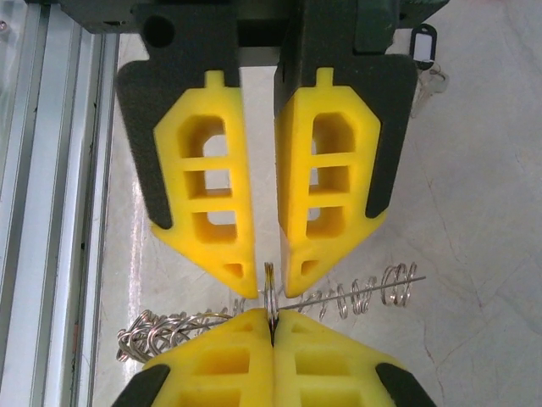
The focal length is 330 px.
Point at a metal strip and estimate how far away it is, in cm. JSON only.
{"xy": [25, 365], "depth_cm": 22.6}
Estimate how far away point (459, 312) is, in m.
0.24
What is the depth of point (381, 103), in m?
0.07
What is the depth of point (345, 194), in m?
0.08
